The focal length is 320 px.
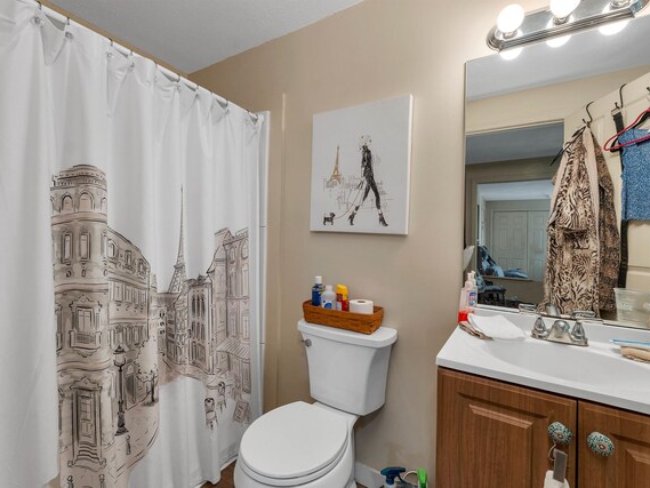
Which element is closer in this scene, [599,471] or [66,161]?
[599,471]

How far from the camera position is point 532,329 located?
119 cm

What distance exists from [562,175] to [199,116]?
158 cm

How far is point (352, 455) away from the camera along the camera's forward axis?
4.22 ft

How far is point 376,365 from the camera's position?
147 centimetres

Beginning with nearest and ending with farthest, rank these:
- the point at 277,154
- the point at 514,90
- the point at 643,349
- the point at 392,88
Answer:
the point at 643,349 → the point at 514,90 → the point at 392,88 → the point at 277,154

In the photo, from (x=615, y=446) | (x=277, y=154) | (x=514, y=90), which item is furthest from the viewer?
(x=277, y=154)

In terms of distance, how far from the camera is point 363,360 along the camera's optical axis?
1436mm

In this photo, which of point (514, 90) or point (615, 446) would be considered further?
point (514, 90)

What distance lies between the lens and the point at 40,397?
1.02 m

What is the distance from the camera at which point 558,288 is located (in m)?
1.23

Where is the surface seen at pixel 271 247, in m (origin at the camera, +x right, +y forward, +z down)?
(-0.32, 1.95, 0.02)

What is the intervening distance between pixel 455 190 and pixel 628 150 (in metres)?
0.57

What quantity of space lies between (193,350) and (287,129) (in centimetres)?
129

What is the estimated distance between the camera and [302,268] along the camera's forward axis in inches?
72.0

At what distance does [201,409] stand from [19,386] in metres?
0.78

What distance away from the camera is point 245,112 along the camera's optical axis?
5.92 feet

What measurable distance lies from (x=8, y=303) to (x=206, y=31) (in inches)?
65.0

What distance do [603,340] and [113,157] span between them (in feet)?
6.33

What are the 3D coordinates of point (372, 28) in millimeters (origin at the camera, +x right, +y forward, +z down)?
(234, 1569, -1051)

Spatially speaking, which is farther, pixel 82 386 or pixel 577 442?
pixel 82 386

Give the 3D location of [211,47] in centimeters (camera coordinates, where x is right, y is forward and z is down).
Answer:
(-70, 200, -121)

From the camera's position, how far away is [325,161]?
67.2 inches
